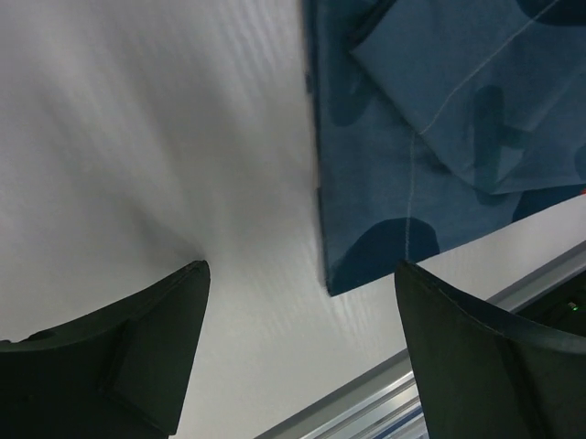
Input: Tell which is farther away: the point at [401, 265] or the point at [386, 397].
a) the point at [386, 397]
b) the point at [401, 265]
Output: a) the point at [386, 397]
Input: How far into the scene is the point at [206, 32], counting from the camera?
a) 72 millimeters
b) 104 millimeters
c) 50 millimeters
d) 35 millimeters
Output: b) 104 millimeters
Input: Tell me the distance from the viewpoint to the point at [512, 91].
a) 306 millimeters
b) 88 millimeters
c) 164 millimeters
Output: c) 164 millimeters
Input: Report the depth value at the point at [68, 176].
a) 55 millimeters
b) 108 millimeters
Output: b) 108 millimeters
Input: Checking: how far is the point at [440, 43] from my camera right now?
a) 93 millimeters
b) 138 millimeters
c) 304 millimeters
d) 205 millimeters
Output: b) 138 millimeters
Input: What's the range from the camera to the point at [553, 225]?
a) 129 millimeters
b) 246 millimeters
c) 468 millimeters
d) 891 millimeters
Output: b) 246 millimeters
Input: How far is the point at [512, 91] located from the point at [401, 265]?
a) 18 millimeters
b) 32 millimeters
c) 56 millimeters
d) 101 millimeters
Output: d) 101 millimeters
